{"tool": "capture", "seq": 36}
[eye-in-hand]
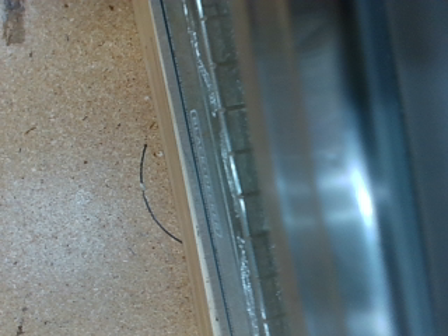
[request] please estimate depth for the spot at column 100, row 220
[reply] Somewhere near 29.0 centimetres.
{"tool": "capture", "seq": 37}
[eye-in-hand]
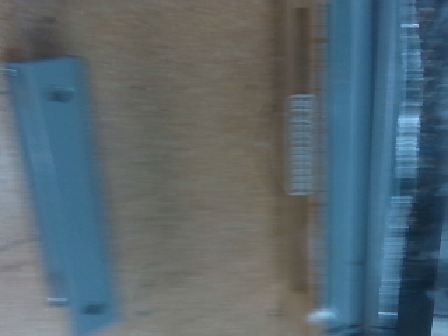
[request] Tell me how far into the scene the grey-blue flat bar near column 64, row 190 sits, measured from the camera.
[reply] Close to 23.9 centimetres.
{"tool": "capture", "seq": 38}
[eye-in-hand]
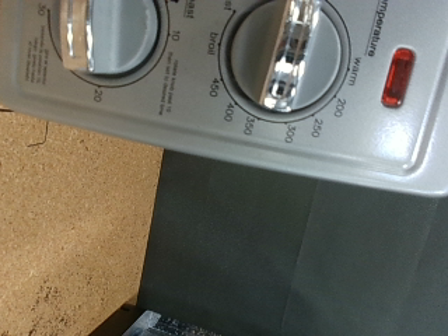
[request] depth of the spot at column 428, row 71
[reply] Estimated at 14.4 centimetres.
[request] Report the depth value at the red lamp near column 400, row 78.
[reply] Maybe 14.4 centimetres.
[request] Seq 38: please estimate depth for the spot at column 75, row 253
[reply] 39.2 centimetres.
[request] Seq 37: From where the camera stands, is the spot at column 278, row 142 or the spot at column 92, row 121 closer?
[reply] It looks like the spot at column 92, row 121 is nearer.
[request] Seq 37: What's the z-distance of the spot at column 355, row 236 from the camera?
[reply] 27.7 centimetres or so.
